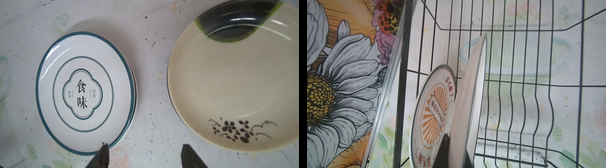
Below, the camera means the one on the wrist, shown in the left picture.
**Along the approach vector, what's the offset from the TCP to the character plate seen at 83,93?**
approx. 12.2 cm

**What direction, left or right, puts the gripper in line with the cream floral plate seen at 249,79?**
right

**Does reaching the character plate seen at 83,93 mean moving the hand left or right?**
left

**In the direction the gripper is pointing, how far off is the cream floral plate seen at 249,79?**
approx. 6.9 cm

